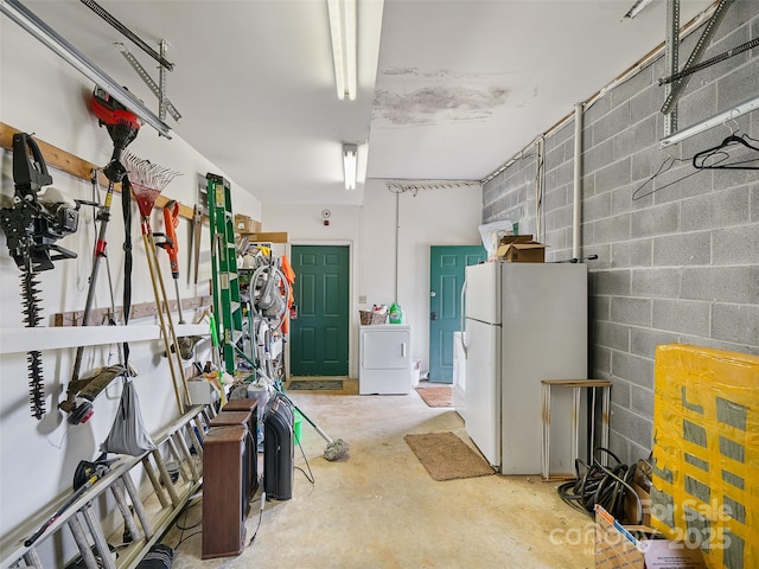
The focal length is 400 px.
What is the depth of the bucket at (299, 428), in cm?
346.5
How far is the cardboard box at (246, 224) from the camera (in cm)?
456.1
